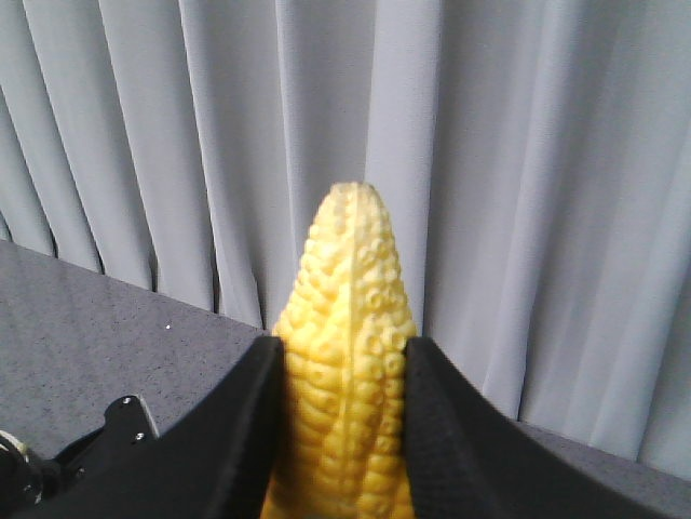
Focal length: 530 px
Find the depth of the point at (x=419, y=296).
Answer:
61.5 centimetres
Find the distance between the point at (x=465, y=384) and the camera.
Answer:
9.1 centimetres
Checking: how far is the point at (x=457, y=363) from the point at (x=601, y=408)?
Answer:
16.1 centimetres
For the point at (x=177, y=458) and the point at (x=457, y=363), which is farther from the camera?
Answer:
the point at (x=457, y=363)
